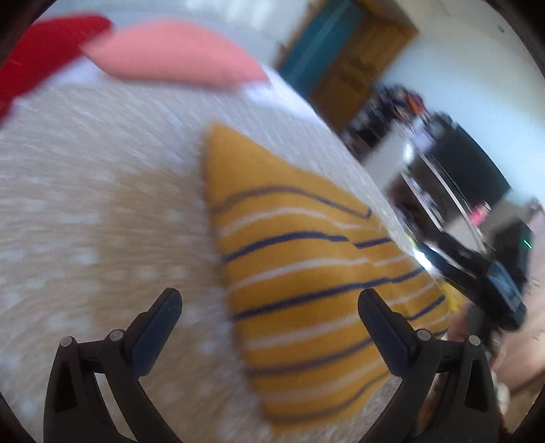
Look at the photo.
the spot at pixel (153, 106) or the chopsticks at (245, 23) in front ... chopsticks not found
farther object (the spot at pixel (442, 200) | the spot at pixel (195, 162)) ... spot at pixel (442, 200)
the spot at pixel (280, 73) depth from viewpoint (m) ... 2.36
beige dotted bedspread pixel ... (102, 204)
